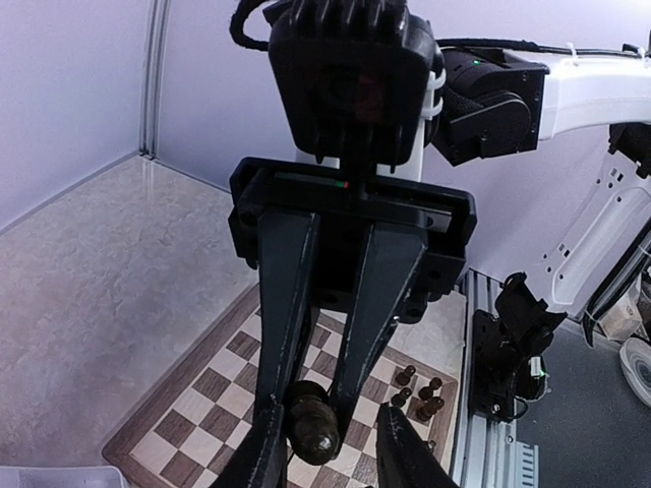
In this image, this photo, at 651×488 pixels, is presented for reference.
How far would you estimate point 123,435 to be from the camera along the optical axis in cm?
25.8

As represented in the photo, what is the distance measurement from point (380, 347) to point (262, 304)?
0.040m

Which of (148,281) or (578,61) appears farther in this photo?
(148,281)

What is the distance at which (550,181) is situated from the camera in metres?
0.524

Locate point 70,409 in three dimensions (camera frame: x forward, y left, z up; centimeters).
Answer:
(27.4, 26.1, -16.8)

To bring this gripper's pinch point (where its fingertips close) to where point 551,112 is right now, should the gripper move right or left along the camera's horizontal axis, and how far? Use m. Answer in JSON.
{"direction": "right", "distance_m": 0.143}

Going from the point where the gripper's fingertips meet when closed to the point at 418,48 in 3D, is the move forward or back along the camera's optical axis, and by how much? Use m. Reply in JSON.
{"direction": "back", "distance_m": 0.023}

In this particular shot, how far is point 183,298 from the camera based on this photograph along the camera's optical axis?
0.434 m

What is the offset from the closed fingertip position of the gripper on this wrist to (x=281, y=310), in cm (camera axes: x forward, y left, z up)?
(1.3, 1.5, 3.1)

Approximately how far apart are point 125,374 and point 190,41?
1.950ft

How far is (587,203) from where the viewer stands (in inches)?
12.45

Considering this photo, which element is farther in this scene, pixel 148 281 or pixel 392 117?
pixel 148 281

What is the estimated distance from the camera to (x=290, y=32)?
69 mm

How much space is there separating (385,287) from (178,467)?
273 mm

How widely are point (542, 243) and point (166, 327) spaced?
62.9 cm

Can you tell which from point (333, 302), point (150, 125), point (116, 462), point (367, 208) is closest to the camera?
point (367, 208)

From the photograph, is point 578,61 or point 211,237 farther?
point 211,237

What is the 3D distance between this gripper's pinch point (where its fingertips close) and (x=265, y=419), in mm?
21

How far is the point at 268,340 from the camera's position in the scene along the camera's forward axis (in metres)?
0.104

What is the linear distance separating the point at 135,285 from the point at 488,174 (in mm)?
565

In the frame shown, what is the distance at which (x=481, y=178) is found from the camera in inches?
22.18

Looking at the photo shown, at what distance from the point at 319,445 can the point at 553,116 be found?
8.98 inches

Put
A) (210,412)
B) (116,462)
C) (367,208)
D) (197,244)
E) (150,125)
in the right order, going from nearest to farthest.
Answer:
(367,208), (116,462), (210,412), (197,244), (150,125)

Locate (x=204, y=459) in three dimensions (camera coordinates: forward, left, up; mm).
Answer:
(267, 108, -190)

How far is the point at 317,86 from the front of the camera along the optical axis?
83 mm

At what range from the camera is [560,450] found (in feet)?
1.198

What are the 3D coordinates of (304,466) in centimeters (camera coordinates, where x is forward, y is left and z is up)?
(28.7, 2.0, -20.4)
